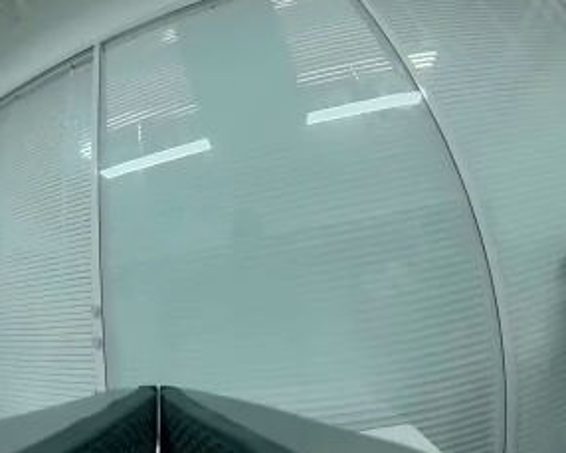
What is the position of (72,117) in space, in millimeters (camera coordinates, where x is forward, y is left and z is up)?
(950, 806, 459)

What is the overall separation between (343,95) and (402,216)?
0.396m

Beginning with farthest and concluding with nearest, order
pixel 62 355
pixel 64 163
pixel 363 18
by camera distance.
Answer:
pixel 363 18, pixel 64 163, pixel 62 355

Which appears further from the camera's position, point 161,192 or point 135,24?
point 135,24

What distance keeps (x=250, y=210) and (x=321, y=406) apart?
1.742ft

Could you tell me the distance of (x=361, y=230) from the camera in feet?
2.641

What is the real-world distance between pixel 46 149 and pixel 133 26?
66.5cm

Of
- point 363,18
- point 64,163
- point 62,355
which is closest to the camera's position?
point 62,355

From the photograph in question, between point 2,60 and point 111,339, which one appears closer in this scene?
point 111,339

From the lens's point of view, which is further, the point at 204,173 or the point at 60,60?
the point at 60,60

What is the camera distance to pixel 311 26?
39.61 inches

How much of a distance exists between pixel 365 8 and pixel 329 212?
2.644ft

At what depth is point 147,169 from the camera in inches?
34.25

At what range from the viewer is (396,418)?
68.1cm

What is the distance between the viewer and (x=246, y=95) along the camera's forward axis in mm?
929

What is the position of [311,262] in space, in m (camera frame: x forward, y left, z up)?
(0.785, -0.074, -0.089)

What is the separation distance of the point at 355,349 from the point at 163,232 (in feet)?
1.958

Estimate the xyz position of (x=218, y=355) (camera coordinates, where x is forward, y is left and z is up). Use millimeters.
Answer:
(721, 149, -331)

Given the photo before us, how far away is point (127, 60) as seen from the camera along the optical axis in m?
1.013

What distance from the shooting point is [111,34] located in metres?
1.041

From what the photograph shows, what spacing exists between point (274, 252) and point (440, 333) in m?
0.462

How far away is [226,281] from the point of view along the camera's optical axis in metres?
0.772

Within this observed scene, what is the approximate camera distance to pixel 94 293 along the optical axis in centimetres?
75.4
